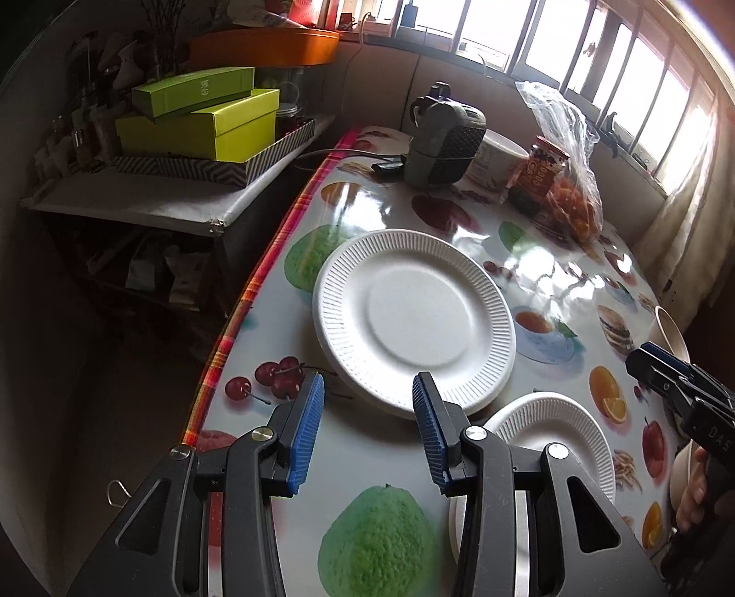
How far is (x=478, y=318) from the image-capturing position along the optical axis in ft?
0.789

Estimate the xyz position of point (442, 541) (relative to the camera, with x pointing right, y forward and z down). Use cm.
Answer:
(5.0, 13.2, 15.2)

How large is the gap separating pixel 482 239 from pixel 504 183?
0.192 m

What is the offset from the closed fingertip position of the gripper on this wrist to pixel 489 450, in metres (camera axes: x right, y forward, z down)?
(0.036, -0.063, 0.006)

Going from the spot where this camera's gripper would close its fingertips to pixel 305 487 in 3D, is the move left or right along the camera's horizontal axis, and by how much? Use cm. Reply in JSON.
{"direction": "left", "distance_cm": 3.7}

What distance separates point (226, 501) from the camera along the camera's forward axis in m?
0.050

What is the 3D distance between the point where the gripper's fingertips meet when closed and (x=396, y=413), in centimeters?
5.9

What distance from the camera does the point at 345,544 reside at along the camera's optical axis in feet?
0.413

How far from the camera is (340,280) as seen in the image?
0.221 meters

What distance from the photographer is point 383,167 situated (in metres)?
0.360

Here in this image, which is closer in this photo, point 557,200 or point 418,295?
point 418,295

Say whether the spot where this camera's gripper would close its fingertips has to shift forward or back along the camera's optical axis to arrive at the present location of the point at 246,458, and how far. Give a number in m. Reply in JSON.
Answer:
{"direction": "back", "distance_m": 0.065}

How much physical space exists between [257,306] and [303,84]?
1.617ft

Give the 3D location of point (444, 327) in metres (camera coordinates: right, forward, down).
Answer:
(0.066, 0.229, 0.016)

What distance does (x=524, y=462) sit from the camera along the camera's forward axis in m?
0.062

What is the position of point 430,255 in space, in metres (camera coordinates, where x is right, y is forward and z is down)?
(0.062, 0.264, -0.050)

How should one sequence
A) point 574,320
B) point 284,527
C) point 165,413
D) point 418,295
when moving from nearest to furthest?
1. point 284,527
2. point 418,295
3. point 574,320
4. point 165,413

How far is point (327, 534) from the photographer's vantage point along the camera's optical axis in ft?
0.421

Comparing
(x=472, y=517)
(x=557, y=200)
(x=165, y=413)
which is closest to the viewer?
(x=472, y=517)

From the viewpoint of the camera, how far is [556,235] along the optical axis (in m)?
0.394

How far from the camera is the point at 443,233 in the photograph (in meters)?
0.315

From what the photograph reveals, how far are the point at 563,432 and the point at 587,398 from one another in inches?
2.52

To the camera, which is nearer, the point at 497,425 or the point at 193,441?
the point at 193,441

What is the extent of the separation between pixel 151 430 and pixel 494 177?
1023 mm

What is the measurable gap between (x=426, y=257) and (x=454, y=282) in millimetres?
35

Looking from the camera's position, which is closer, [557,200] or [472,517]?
[472,517]

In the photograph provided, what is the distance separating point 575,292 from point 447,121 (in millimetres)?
280
